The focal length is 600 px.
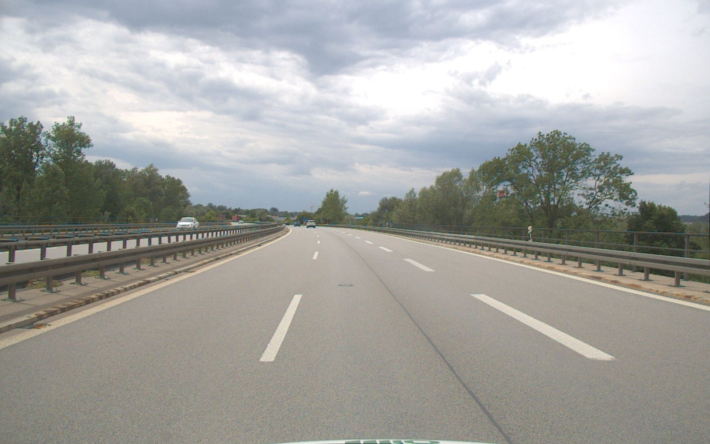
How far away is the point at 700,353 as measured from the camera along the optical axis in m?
6.71

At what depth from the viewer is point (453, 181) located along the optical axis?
253ft

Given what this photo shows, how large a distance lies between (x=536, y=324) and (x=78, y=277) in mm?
9550

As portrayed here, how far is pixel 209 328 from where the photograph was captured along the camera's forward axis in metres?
8.39

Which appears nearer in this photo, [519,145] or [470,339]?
[470,339]

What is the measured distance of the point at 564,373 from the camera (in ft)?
19.1

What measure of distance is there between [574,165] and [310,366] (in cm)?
7070

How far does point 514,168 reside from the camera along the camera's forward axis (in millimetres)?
67919

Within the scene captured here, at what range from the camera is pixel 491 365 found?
621 centimetres

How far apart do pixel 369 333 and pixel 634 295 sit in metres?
6.67

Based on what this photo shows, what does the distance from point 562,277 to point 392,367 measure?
35.2 feet

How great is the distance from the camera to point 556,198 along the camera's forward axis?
2291 inches

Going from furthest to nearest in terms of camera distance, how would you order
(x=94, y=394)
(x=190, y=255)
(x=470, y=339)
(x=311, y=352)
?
1. (x=190, y=255)
2. (x=470, y=339)
3. (x=311, y=352)
4. (x=94, y=394)

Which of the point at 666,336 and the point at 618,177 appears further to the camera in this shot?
the point at 618,177

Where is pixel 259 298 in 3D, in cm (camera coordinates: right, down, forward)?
(-197, 149, 1164)

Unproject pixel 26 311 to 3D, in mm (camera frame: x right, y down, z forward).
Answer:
(-5184, 1370, 9259)

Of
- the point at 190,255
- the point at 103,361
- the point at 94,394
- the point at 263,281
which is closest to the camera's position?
the point at 94,394

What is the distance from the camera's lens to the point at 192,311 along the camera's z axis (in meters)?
9.95

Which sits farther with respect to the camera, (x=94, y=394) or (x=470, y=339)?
(x=470, y=339)

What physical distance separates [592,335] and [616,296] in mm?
4278

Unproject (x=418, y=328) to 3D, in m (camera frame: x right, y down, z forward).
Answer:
(0.81, 1.48, 8.39)

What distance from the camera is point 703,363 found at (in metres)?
6.27

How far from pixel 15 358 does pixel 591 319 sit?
25.1 feet
